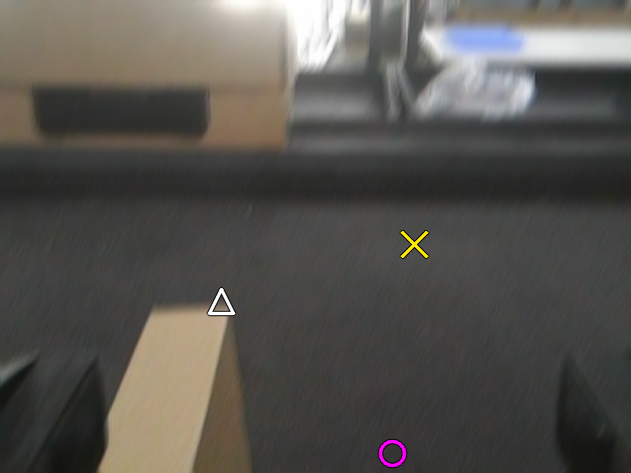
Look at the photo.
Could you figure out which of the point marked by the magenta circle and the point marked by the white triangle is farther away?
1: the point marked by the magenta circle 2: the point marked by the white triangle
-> 2
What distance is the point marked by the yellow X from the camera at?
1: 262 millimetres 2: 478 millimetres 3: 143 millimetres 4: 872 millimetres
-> 4
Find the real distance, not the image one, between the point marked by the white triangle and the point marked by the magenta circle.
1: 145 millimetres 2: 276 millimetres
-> 2
